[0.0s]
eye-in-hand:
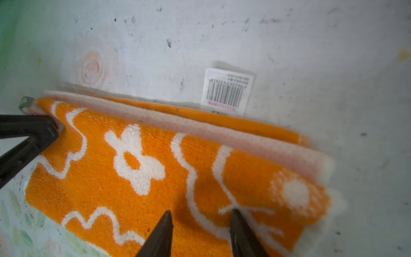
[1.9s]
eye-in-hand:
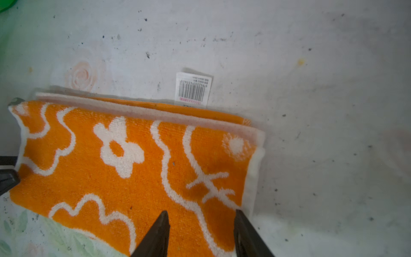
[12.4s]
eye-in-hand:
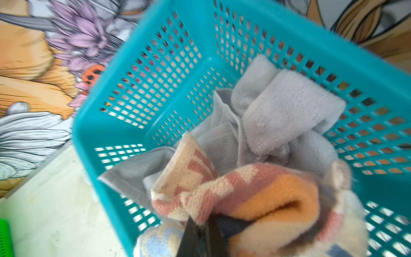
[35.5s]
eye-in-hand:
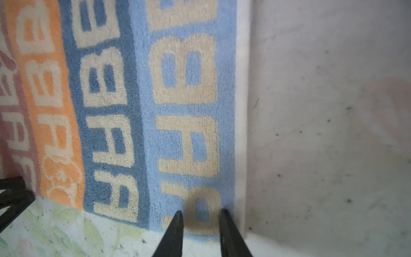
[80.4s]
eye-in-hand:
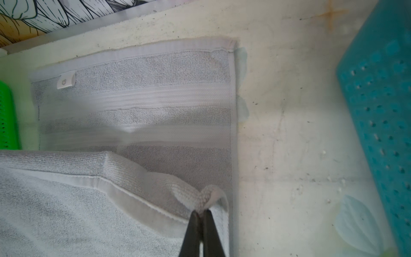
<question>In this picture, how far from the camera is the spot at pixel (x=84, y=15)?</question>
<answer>~23.6 centimetres</answer>
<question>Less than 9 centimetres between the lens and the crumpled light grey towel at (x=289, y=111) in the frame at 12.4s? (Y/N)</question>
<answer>N</answer>
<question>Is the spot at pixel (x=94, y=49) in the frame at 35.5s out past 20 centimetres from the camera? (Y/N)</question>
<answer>N</answer>
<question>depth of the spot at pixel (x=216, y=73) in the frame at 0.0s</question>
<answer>~9.6 centimetres</answer>
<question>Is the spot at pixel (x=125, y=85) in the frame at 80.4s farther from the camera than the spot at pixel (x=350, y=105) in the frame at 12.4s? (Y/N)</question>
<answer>Y</answer>
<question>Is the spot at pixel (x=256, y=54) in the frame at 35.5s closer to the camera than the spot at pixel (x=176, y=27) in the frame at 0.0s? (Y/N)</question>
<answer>Y</answer>
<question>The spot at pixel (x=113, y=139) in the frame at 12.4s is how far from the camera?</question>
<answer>~22.4 centimetres</answer>
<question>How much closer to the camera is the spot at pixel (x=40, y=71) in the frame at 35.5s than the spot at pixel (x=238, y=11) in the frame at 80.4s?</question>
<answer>5.6 centimetres</answer>
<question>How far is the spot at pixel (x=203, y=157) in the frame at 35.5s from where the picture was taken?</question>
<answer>~9.0 centimetres</answer>
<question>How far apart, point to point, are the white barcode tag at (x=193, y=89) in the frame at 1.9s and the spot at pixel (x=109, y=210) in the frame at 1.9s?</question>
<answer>~12.5 centimetres</answer>
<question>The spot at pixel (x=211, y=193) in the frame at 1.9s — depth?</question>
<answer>~10.6 centimetres</answer>
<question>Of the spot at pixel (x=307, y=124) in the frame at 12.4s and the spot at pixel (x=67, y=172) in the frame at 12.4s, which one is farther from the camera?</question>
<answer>the spot at pixel (x=67, y=172) in the frame at 12.4s</answer>
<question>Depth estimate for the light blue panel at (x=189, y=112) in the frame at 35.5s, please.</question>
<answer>~8.5 centimetres</answer>
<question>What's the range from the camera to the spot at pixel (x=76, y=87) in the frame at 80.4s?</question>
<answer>~22.5 centimetres</answer>
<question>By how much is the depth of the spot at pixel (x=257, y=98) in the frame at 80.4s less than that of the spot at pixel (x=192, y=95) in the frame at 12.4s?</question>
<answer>9.5 centimetres</answer>
